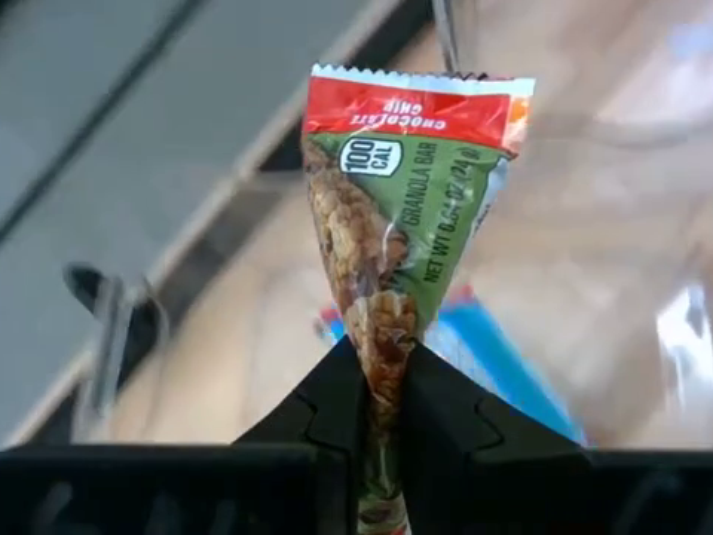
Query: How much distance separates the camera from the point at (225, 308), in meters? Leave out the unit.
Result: 0.304
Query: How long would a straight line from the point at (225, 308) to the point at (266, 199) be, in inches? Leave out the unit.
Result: 3.0
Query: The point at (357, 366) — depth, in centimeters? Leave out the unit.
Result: 8.5
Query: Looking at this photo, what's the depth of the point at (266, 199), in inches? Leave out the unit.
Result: 12.5
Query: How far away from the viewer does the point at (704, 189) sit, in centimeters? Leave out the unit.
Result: 24.6
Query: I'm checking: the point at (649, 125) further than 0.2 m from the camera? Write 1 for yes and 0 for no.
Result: 1
